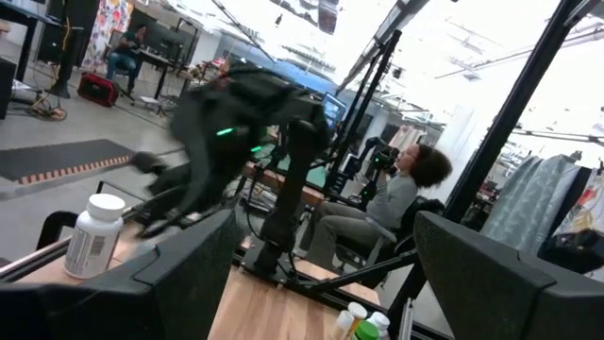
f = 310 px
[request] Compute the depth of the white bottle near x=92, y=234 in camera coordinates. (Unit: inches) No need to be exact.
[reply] 18 in, roughly.
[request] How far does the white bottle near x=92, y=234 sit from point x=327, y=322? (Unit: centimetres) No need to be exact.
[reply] 52 cm
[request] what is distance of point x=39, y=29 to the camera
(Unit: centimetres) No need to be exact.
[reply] 337 cm, roughly.
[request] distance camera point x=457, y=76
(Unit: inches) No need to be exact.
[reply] Around 174 in.
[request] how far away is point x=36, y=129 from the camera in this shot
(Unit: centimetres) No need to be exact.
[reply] That's 295 cm.
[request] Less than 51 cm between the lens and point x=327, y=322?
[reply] no
